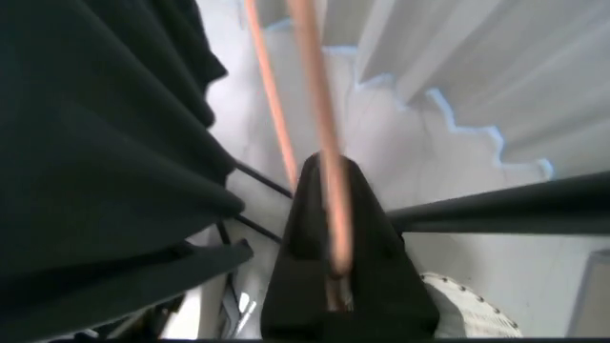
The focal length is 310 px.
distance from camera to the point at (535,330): 1010 mm
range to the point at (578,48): 670 mm
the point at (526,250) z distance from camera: 1072 mm
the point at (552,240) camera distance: 1089 mm
